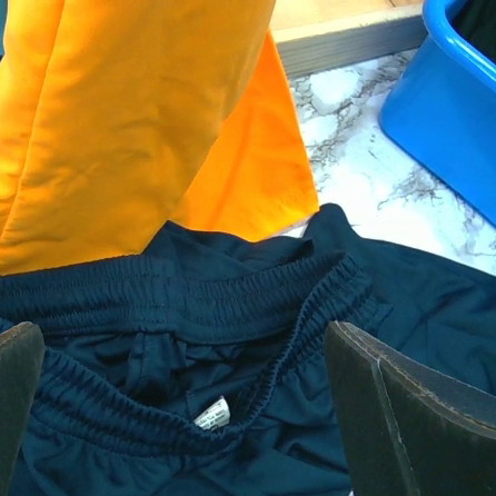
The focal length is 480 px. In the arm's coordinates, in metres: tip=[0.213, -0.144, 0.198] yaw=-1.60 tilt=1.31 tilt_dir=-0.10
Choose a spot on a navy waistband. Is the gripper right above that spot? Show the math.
Navy waistband: pixel (124, 295)
Where the gripper would land: (134, 398)
Offset right in the image ≈ -0.008 m
Offset up in the image ≈ 0.065 m
Image right, in the arm's axes = (cos(yaw), sin(yaw)) = (cos(-1.60), sin(-1.60)) = (-0.029, -1.000)
Image up, in the arm's axes = (-sin(yaw), cos(yaw)) = (1.000, -0.029)
Move = offset right · image right + offset up · image up = -0.008 · (-0.029, -1.000) + 0.065 · (1.000, -0.029) = (0.065, 0.006) m
Target = tip + move = (0.213, -0.144) + (0.065, 0.006) = (0.278, -0.138) m
Length of the move = √(0.065² + 0.006²) = 0.065 m
Lined up (within 0.02 m)? 0.065 ≥ 0.02, so no
